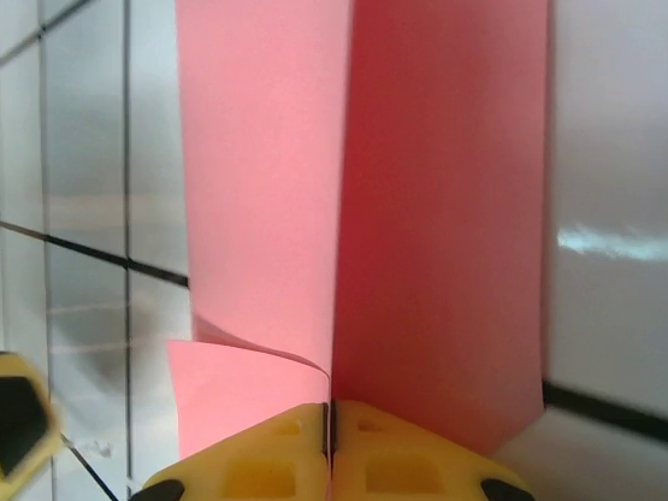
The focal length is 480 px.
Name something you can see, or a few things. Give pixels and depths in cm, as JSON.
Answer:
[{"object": "sheet", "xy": [441, 201], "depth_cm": 7.9}]

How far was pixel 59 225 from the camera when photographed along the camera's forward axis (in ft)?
0.724

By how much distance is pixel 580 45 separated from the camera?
0.064 metres

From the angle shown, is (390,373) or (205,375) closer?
(390,373)

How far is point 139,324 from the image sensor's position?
165 millimetres

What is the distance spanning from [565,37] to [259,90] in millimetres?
67

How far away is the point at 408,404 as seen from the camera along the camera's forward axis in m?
0.086

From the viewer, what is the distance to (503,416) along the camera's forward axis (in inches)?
2.93

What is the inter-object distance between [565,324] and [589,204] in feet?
0.056

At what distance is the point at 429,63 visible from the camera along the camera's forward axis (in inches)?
3.11

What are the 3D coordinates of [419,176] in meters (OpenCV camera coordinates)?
(0.015, -0.013, 0.082)

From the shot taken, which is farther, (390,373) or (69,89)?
(69,89)

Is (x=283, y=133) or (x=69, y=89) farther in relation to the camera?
(x=69, y=89)

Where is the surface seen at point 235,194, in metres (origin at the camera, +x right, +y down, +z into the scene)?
(-0.025, -0.014, 0.119)

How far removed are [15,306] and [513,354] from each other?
1.042 feet

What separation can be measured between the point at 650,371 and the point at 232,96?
0.102m

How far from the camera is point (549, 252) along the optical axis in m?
0.068

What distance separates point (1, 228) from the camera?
12.12 inches
